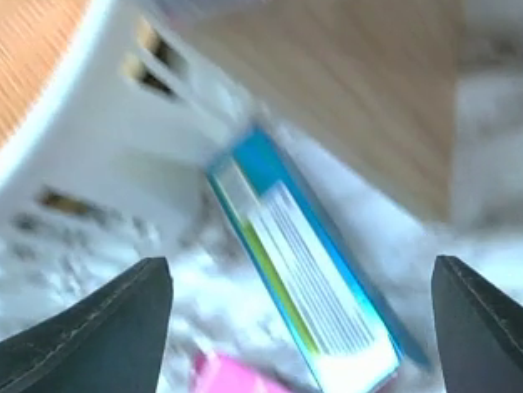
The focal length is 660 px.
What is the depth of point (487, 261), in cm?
34.4
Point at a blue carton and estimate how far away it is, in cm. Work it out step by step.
Pixel: (303, 275)
Edges: (269, 295), (343, 244)
Size in the image = √((343 - 269)² + (295 - 244)²) = 90 px
True size ≈ 5.1 cm
Depth = focal length · true size / size in the image = 660 · 5.1 / 90 = 37.4 cm
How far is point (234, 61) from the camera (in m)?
0.23
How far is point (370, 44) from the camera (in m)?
0.30
